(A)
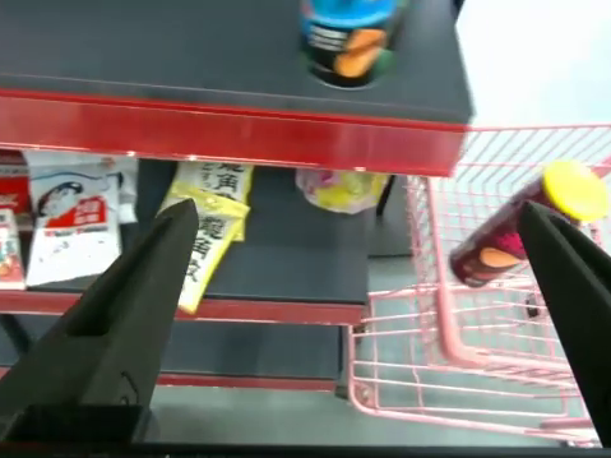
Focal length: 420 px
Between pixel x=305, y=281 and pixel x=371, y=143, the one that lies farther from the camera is pixel x=305, y=281.
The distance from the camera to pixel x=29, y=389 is 6.5 centimeters.
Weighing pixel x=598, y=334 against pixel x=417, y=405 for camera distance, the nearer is pixel x=598, y=334.
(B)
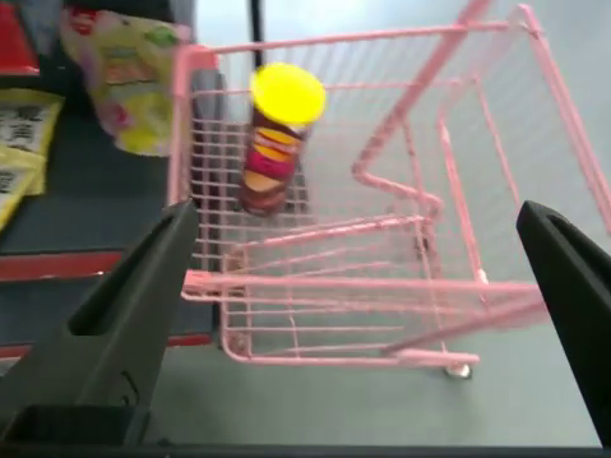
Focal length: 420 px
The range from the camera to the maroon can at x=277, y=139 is 40.5 centimeters.
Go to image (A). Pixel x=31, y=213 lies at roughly 65.8 centimeters from the camera.
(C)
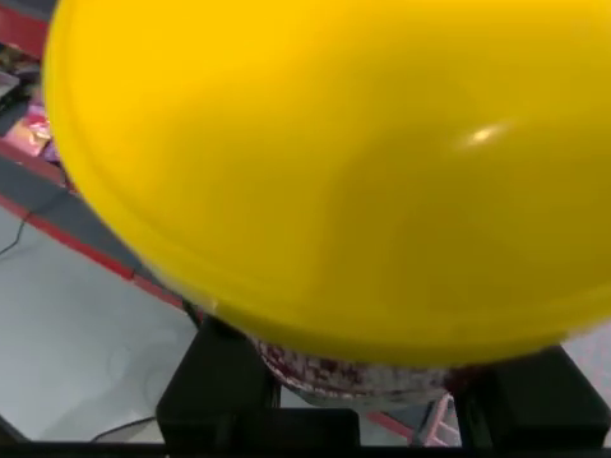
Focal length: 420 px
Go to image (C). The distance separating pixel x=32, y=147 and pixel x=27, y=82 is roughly 21.7 centimeters.
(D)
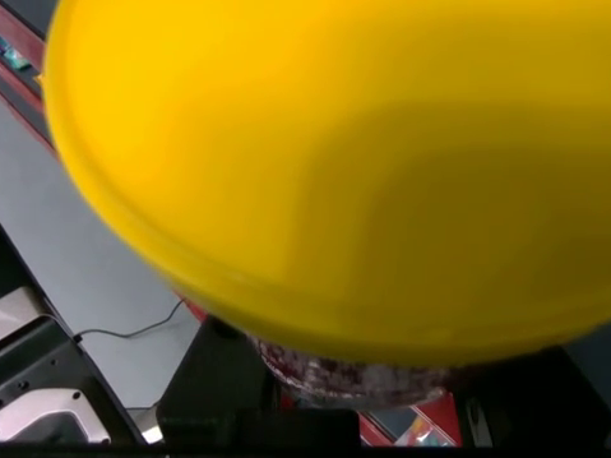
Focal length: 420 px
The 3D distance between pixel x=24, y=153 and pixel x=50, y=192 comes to 24.9 centimeters.
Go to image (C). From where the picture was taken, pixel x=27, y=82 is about 105.6 centimeters away.
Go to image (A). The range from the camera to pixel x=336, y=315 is 66.2 centimeters.
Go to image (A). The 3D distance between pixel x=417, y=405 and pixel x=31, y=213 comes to 93.3 centimeters.
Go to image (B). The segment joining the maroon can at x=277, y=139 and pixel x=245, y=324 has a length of 72.2 centimeters.
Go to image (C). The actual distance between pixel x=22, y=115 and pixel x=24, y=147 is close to 12.3 centimeters.
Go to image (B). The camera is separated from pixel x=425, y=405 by 108.5 centimeters.
